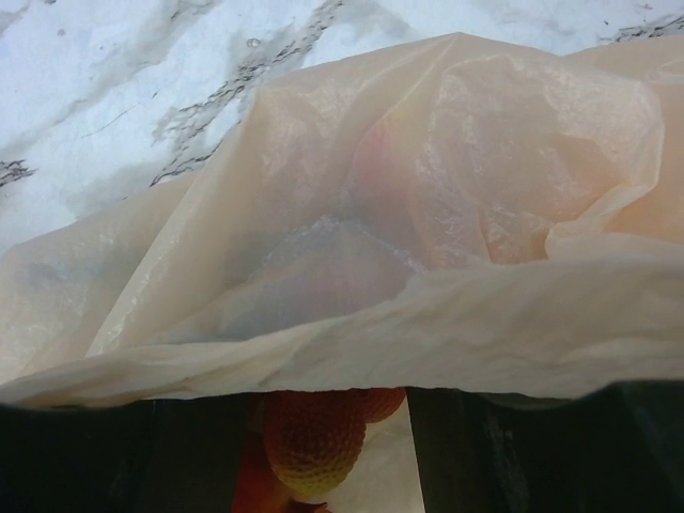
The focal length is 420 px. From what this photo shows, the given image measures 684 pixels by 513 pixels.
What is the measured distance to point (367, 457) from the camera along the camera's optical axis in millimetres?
191

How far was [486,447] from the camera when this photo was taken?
0.191 ft

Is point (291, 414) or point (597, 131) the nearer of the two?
point (291, 414)

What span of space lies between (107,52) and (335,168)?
0.510 feet

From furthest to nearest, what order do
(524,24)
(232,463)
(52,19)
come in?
(52,19) → (524,24) → (232,463)

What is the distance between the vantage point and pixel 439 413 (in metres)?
0.083

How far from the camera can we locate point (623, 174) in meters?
0.180

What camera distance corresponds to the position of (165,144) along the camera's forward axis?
0.222 metres

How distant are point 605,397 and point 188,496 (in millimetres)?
77

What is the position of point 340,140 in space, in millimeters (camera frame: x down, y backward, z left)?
(-54, -191, 2)

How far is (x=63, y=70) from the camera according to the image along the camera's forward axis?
0.767 feet

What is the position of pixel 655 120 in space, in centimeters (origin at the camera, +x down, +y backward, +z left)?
(-5.8, -17.3, -13.0)

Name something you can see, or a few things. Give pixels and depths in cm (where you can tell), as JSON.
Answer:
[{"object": "bumpy red-orange fruit", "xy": [312, 438], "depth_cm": 11.6}, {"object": "bag", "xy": [353, 246]}]

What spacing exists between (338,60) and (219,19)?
0.071 m

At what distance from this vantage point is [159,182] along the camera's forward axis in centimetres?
21.9

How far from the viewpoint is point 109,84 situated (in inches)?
9.03

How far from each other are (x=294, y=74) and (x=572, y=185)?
14.4 centimetres

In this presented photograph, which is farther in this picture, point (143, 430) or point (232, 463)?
point (232, 463)
